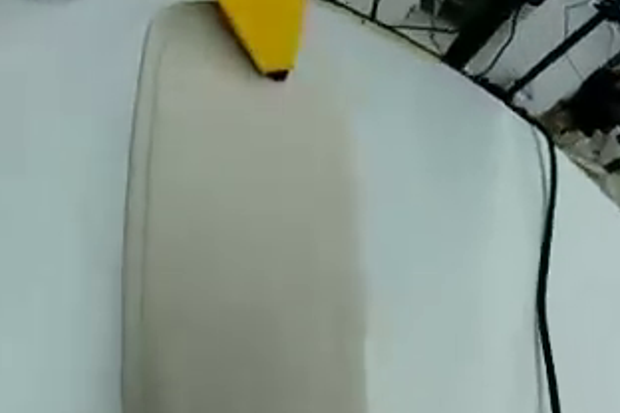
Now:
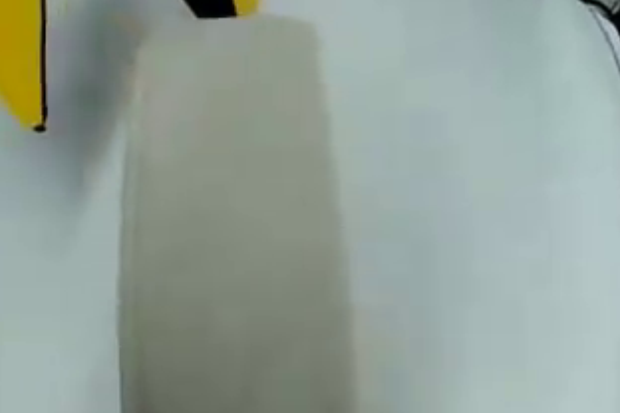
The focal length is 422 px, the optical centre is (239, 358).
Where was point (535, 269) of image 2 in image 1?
[436, 351]
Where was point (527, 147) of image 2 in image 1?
[447, 262]
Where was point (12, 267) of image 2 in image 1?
[78, 307]
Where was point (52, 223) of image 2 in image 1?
[112, 280]
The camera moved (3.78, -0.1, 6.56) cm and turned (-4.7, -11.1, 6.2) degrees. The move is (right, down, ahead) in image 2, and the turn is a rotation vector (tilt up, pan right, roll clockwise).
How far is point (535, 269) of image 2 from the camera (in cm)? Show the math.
In image 1: (436, 351)
Lens distortion: too large to triangulate
Depth ≈ 13.1 cm
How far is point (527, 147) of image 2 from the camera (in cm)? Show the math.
In image 1: (447, 262)
Lens distortion: too large to triangulate
Depth ≈ 13.6 cm
